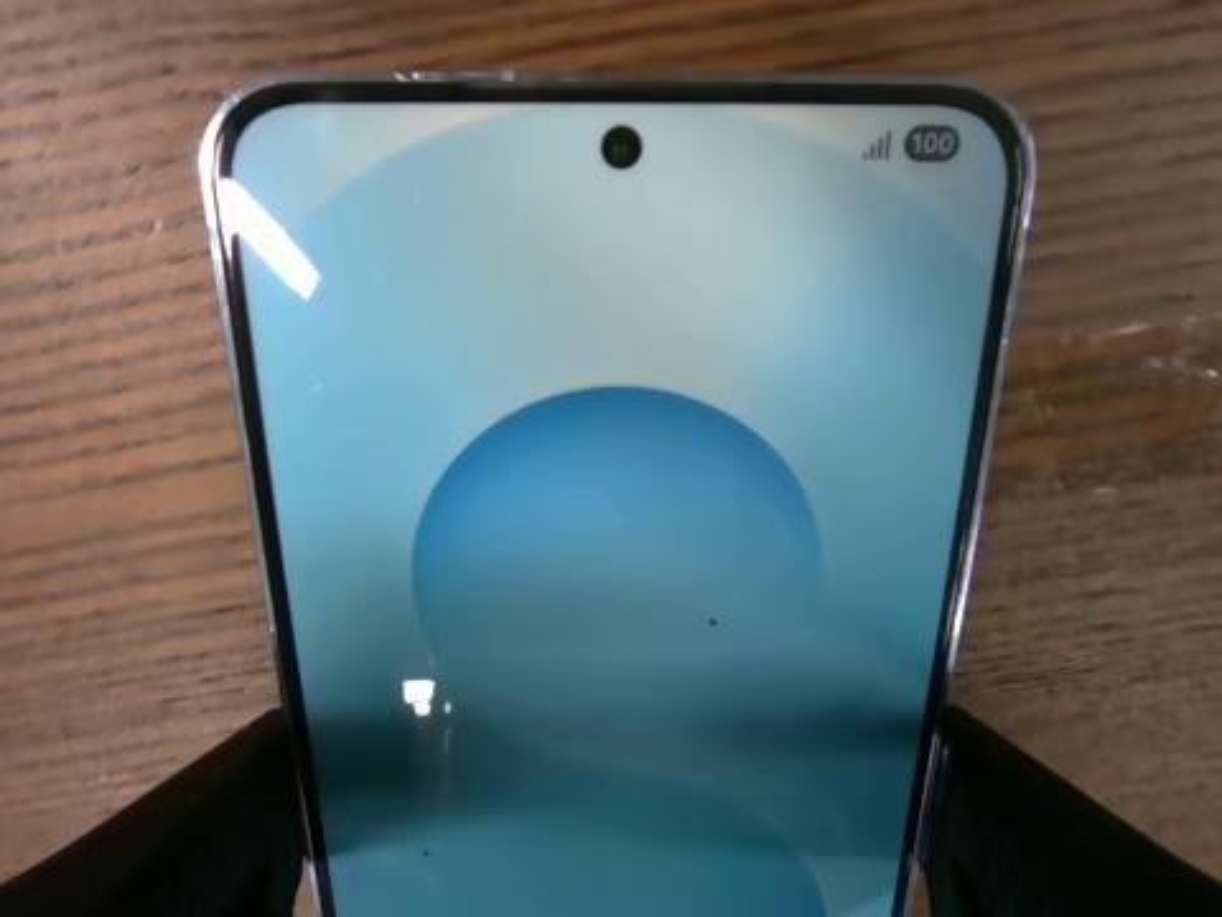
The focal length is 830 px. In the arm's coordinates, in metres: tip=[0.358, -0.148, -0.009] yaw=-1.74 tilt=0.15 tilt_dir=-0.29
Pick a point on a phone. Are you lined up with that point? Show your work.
Phone: at (612, 459)
Going straight down, the gripper lands at: (604, 752)
Error right in the picture ≈ 0.001 m
Error up in the picture ≈ 0.038 m
Picture right, in the arm's axes = (cos(yaw), sin(yaw)) = (cos(-1.74), sin(-1.74)) = (-0.168, -0.986)
Picture up, in the arm's axes = (-sin(yaw), cos(yaw)) = (0.986, -0.168)
Move = error right × picture right + error up × picture up = 0.001 × (-0.168, -0.986) + 0.038 × (0.986, -0.168) = (0.037, -0.007) m
Target = tip + move = (0.358, -0.148) + (0.037, -0.007) = (0.395, -0.155) m
Length of the move = √(0.037² + (-0.007)²) = 0.038 m
Lined up (within 0.02 m)? 0.038 ≥ 0.02, so no
